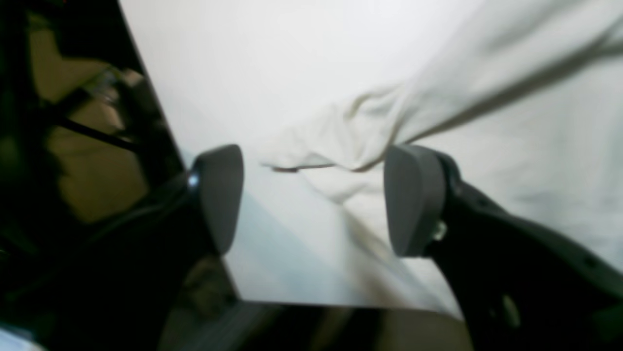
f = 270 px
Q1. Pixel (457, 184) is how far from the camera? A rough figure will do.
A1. Roughly 3 in from the viewpoint.

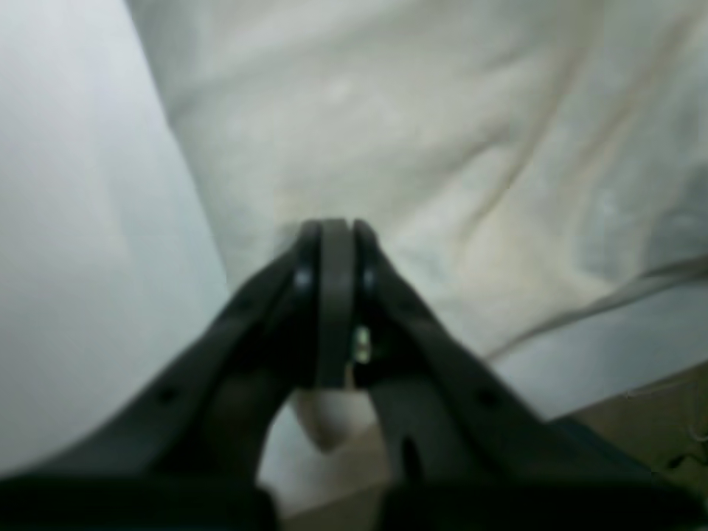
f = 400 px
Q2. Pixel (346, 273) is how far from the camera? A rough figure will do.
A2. Roughly 4 in from the viewpoint.

